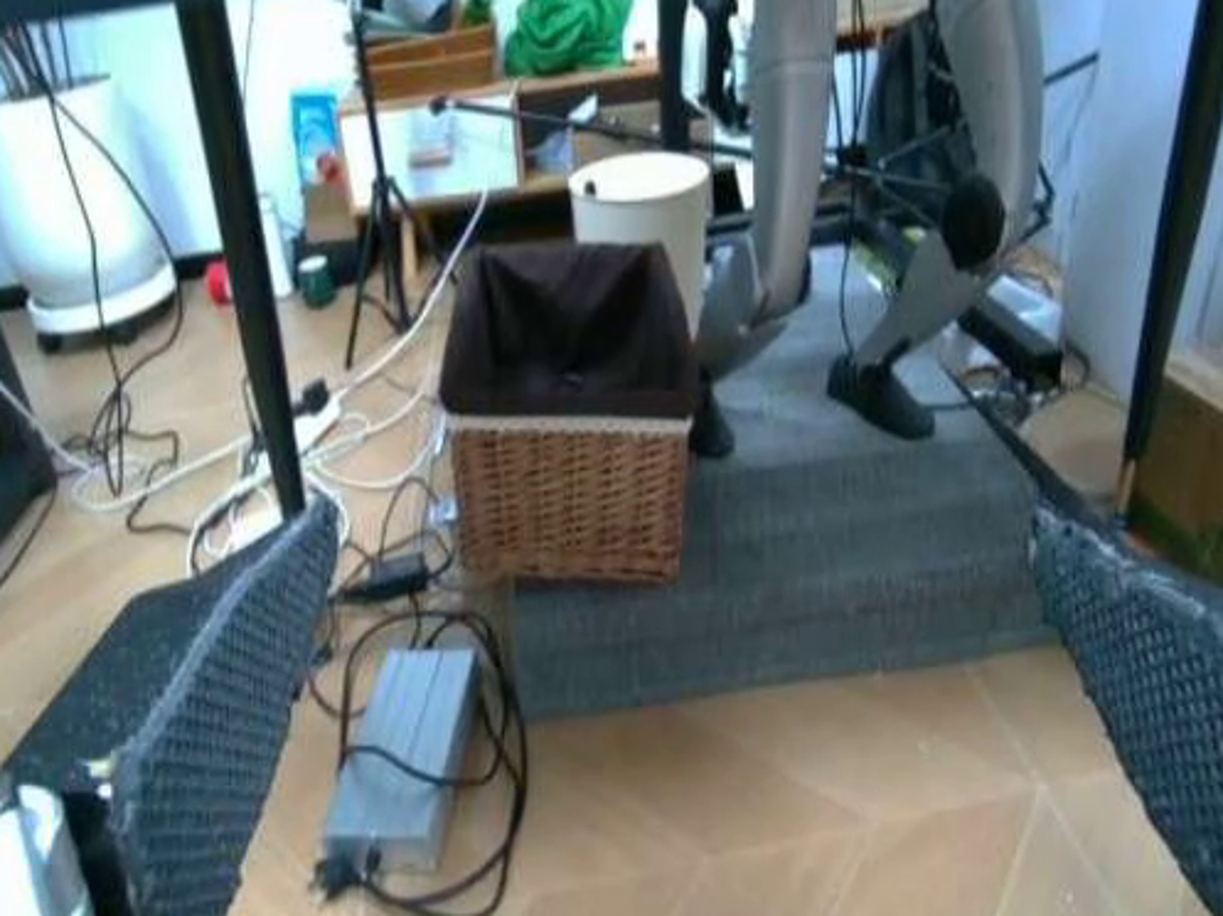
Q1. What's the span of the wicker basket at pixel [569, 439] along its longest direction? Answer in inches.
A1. About 11.5 inches, I think.

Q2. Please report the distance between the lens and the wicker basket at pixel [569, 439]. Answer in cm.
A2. Depth: 98.6 centimetres.

